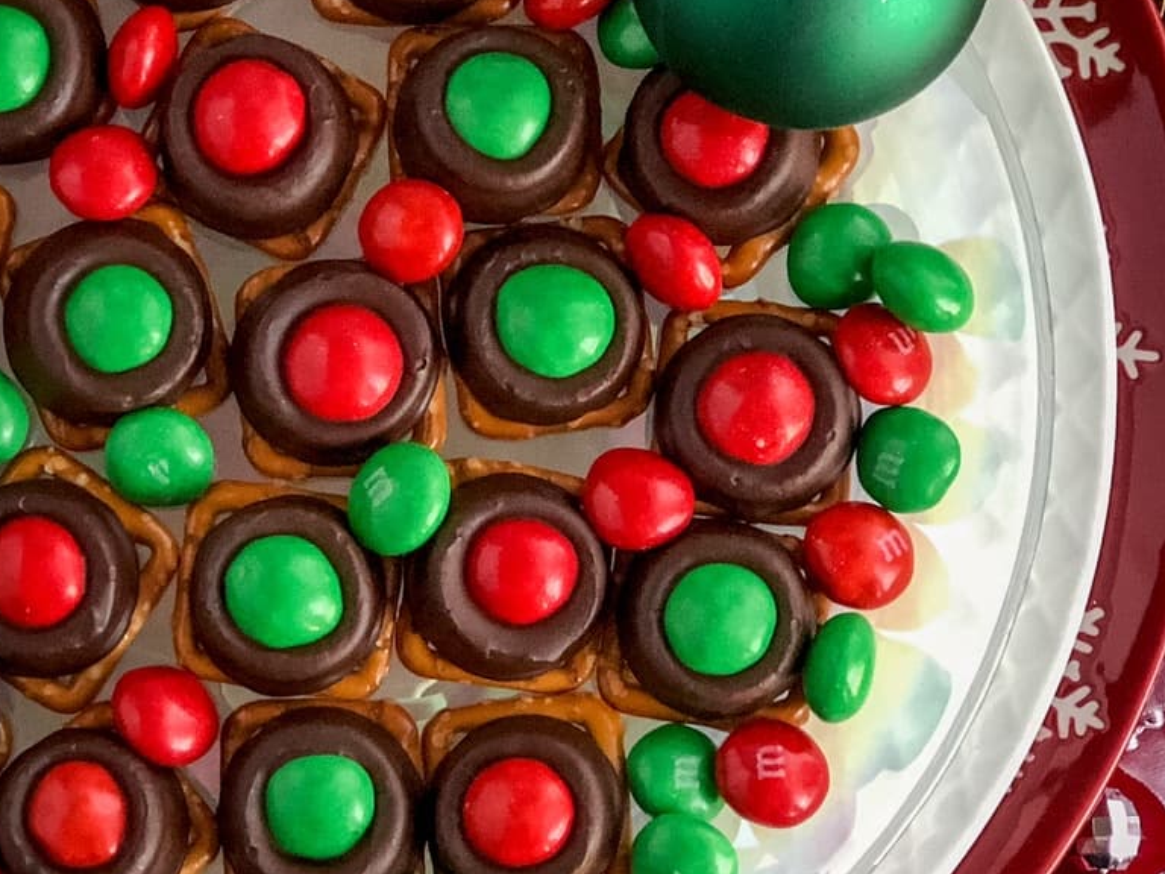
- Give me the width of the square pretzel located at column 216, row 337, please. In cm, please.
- 2.7 cm
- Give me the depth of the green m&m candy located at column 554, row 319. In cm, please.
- 28.3 cm
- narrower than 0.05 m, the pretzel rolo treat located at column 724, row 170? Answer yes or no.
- Yes
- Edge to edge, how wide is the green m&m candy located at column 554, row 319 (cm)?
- 1.4 cm
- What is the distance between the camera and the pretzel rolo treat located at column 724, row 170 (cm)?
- 28.6 cm
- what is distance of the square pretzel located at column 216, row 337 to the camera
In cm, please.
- 29.6 cm
